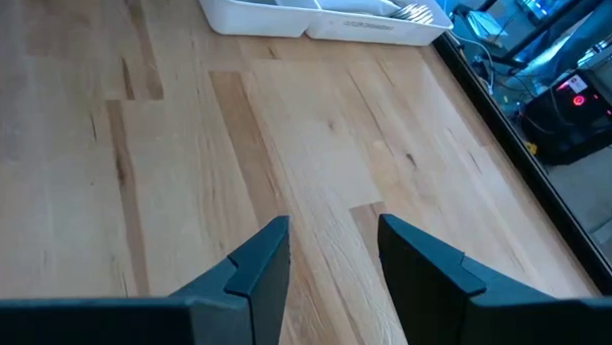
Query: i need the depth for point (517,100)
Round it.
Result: 100 inches
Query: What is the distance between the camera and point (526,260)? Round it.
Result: 15 inches
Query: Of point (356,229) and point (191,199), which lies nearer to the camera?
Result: point (191,199)
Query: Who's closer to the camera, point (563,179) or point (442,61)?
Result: point (442,61)
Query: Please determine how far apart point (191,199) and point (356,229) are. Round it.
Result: 5 inches
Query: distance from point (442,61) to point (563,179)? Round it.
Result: 95 inches
